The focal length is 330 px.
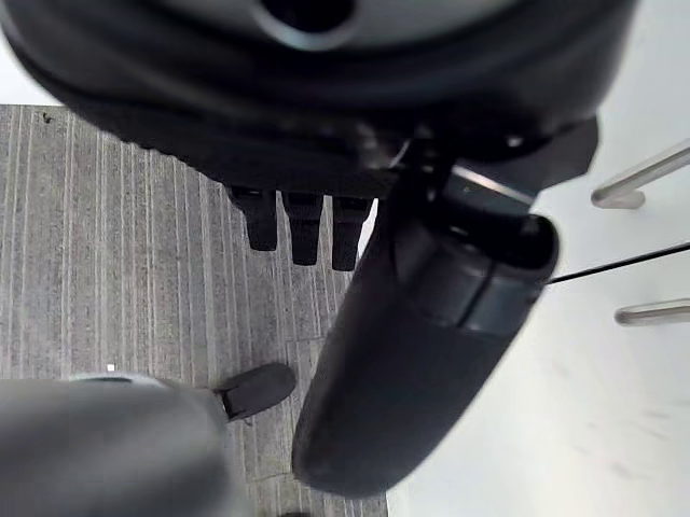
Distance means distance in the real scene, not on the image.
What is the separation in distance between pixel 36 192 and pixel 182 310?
28.4cm

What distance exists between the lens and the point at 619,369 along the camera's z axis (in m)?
0.18

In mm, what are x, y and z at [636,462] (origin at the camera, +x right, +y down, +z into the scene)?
(149, 104, 173)

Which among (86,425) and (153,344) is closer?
(86,425)

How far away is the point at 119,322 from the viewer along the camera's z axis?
1.660ft

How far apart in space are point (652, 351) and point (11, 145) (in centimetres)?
80.4

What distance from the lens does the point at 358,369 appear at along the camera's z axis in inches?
2.53

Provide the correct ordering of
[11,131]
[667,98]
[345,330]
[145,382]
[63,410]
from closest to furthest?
1. [345,330]
2. [63,410]
3. [667,98]
4. [145,382]
5. [11,131]

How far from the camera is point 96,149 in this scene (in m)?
0.53

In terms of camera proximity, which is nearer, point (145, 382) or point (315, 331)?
point (145, 382)

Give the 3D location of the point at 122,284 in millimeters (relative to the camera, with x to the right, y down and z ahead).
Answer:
(-372, 23, 514)

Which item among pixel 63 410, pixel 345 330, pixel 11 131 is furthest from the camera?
pixel 11 131

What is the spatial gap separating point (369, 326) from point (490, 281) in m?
0.02

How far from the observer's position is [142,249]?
52.9cm

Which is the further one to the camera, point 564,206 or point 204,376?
point 204,376

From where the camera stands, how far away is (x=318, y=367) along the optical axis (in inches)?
3.25

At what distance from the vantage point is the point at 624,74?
0.16 metres

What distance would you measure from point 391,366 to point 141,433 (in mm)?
123

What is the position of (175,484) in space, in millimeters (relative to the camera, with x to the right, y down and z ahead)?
(-74, 86, 131)

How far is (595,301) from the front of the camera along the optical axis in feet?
0.61

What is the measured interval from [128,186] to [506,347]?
64.7cm

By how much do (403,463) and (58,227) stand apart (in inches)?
25.49

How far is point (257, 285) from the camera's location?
22.62 inches
